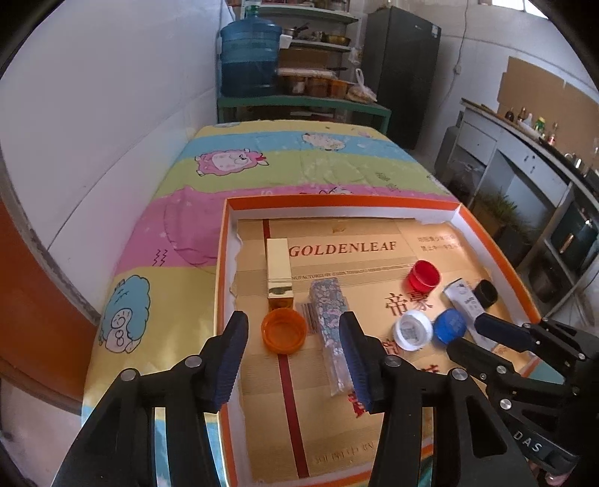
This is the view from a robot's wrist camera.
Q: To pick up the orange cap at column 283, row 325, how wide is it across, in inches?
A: Roughly 1.2 in.
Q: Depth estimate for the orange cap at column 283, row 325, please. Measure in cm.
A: Roughly 15.0 cm.
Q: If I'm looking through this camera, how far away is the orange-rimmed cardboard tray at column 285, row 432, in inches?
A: The orange-rimmed cardboard tray at column 285, row 432 sits about 4.3 in away.
